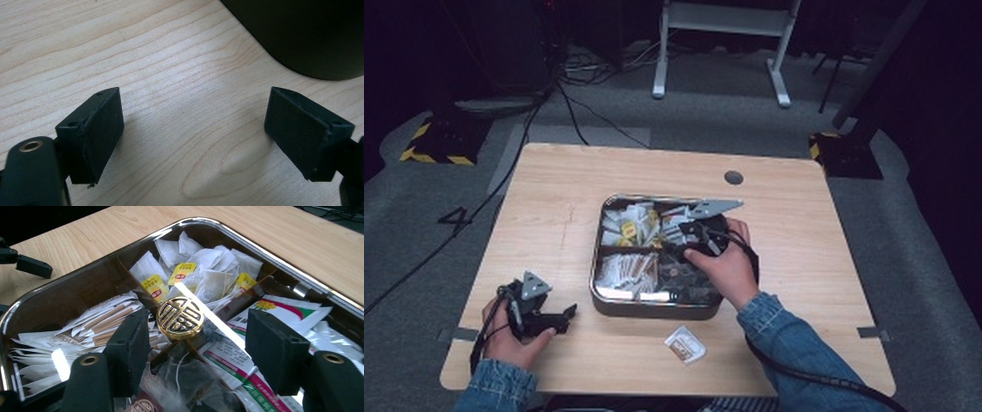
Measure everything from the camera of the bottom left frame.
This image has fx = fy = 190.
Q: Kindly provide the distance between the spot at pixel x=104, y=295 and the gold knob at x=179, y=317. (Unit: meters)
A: 0.141 m
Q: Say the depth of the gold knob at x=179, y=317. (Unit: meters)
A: 0.128 m
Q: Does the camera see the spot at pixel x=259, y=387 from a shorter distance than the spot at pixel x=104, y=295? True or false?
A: true
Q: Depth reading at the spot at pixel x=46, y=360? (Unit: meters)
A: 0.150 m
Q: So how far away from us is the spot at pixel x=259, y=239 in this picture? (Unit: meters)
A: 0.304 m
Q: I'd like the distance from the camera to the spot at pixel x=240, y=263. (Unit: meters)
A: 0.209 m
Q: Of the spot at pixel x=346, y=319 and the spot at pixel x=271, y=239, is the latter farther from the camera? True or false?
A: true
